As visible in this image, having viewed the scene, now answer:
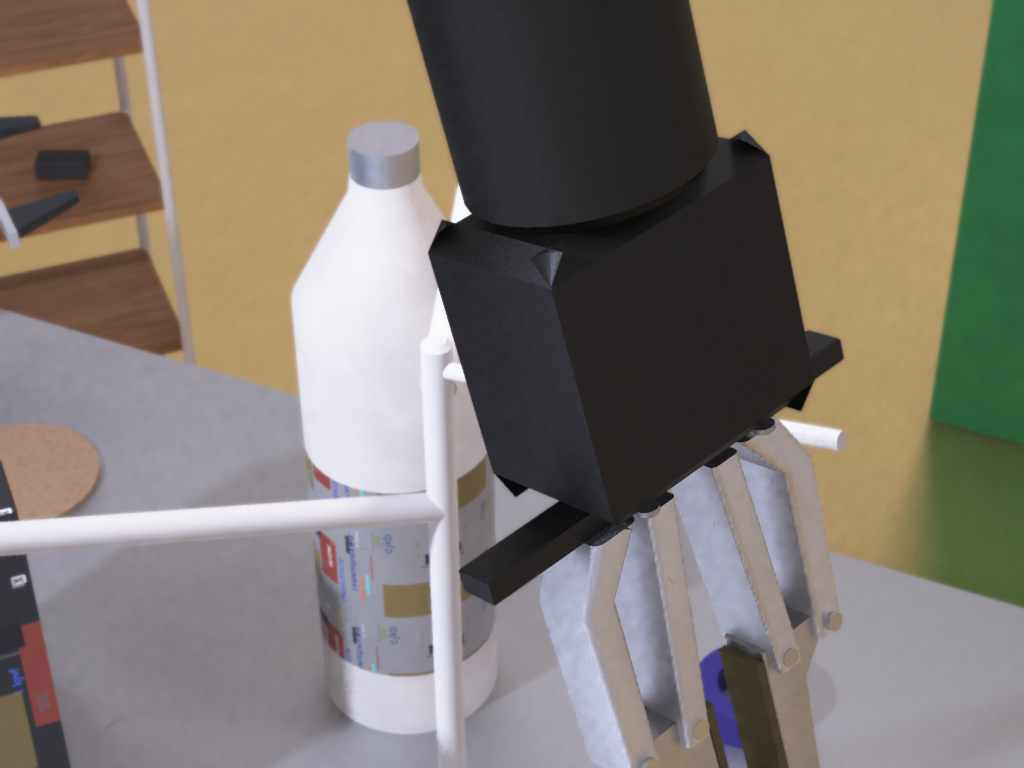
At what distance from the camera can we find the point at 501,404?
15.25 inches

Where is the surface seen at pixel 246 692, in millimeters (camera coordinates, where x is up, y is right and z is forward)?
(-156, -134, 987)

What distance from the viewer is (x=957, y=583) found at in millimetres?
2430

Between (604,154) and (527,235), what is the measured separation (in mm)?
24

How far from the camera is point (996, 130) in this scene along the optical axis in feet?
7.89

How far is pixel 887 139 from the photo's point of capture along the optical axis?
331.5cm

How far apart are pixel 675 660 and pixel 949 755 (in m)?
0.58

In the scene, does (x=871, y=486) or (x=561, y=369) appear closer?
(x=561, y=369)

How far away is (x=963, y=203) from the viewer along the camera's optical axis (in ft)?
8.14

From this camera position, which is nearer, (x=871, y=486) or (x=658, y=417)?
(x=658, y=417)

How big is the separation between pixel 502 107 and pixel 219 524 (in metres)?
0.31

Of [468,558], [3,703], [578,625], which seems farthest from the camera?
[468,558]

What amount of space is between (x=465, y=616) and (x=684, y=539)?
189 mm

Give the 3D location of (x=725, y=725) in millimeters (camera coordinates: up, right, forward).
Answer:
(-166, 104, 949)

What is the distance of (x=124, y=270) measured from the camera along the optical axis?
2.31 metres

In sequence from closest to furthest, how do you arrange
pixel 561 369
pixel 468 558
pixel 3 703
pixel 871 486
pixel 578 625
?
1. pixel 561 369
2. pixel 578 625
3. pixel 3 703
4. pixel 468 558
5. pixel 871 486

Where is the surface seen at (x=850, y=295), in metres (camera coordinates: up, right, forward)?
(0.133, 0.511, 2.940)

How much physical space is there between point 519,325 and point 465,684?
2.008 ft

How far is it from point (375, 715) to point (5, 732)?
0.652 feet

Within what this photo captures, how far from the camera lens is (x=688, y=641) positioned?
1.354ft

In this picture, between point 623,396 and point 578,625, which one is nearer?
point 623,396

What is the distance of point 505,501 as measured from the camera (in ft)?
3.62

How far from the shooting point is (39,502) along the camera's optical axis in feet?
3.61
